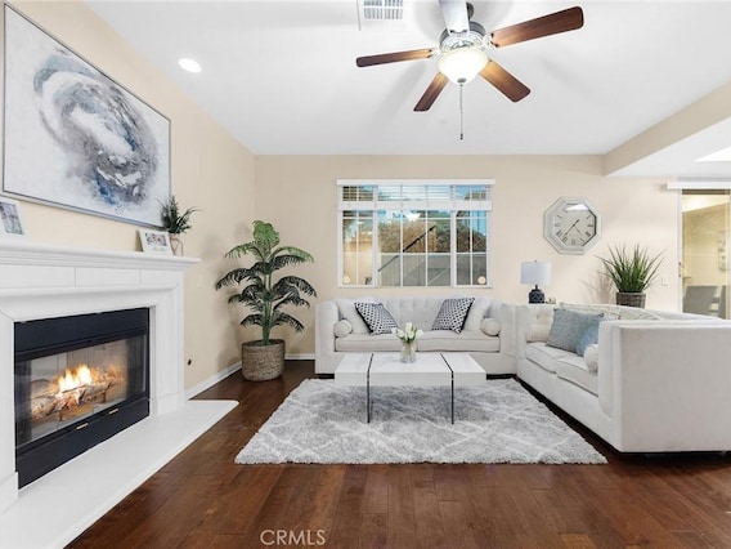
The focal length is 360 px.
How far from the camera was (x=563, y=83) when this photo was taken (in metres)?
2.99

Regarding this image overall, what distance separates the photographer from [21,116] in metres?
1.93

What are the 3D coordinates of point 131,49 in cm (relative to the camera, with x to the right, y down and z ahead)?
(-171, -165, 271)

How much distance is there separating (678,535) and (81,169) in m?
3.64

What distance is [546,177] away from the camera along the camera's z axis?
4833 mm

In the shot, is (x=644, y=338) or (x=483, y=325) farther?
(x=483, y=325)

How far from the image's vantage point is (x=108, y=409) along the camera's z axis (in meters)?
2.47

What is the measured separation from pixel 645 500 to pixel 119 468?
2803 millimetres

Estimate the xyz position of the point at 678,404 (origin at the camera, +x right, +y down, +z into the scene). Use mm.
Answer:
(1851, 763, 2011)

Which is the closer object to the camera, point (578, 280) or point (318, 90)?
point (318, 90)

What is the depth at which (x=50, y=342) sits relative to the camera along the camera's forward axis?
208cm

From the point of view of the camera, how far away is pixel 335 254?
16.4 ft

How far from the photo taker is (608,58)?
8.62ft

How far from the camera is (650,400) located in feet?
6.63

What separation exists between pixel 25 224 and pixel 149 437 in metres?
1.50

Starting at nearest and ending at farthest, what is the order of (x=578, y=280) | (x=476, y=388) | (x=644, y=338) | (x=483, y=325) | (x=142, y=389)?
(x=644, y=338)
(x=142, y=389)
(x=476, y=388)
(x=483, y=325)
(x=578, y=280)

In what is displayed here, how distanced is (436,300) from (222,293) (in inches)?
101

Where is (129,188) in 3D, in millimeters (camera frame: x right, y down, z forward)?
(-1689, -615, 2655)

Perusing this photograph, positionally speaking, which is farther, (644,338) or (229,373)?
(229,373)

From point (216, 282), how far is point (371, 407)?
2.21 meters

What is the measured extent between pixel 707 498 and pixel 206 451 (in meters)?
2.80

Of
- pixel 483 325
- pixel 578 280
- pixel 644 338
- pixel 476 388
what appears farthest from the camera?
pixel 578 280

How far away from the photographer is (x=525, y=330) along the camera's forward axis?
361 centimetres
